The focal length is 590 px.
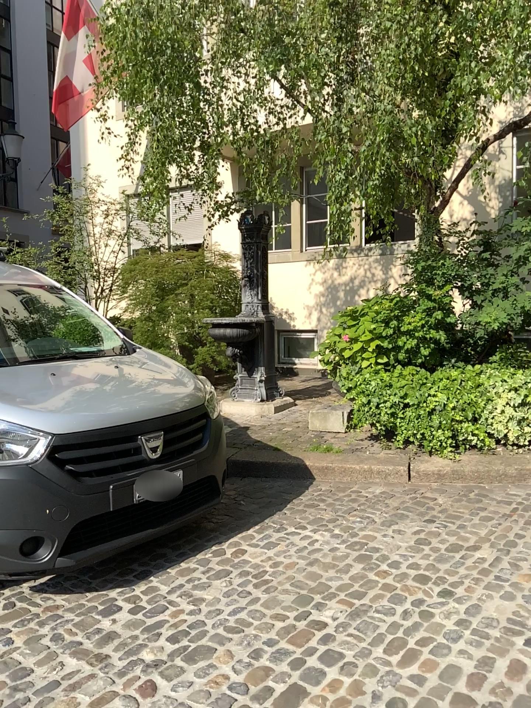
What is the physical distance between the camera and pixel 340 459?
4723 millimetres

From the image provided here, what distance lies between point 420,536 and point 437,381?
1.68 meters

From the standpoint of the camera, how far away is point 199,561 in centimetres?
304

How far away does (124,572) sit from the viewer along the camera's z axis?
293cm

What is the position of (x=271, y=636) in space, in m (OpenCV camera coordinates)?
(0.02, 1.14, 2.35)

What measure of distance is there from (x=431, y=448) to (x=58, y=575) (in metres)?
2.92

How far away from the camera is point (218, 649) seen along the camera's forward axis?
7.46 ft

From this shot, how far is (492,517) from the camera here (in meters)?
3.45

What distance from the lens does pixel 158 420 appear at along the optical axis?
2971 millimetres

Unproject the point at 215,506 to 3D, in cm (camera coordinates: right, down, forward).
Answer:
(-33, 100, 383)

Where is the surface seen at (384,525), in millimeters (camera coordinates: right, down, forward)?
(683, 1006, 3414)

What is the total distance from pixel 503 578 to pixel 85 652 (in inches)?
73.2

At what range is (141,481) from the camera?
2.85 m

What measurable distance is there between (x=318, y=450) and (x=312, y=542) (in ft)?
5.76

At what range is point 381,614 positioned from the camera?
2.48 m

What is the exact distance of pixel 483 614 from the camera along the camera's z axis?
2441 millimetres
